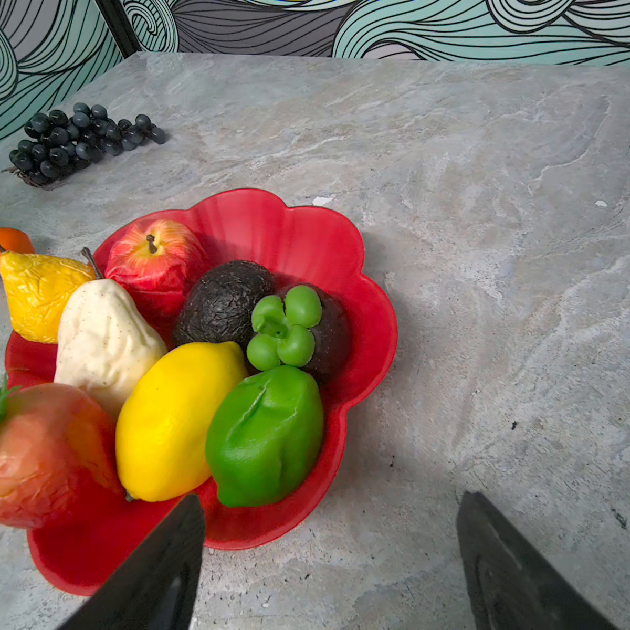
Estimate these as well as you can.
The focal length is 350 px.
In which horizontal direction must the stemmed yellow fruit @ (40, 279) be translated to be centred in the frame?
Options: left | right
right
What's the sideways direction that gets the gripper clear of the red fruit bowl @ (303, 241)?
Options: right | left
right
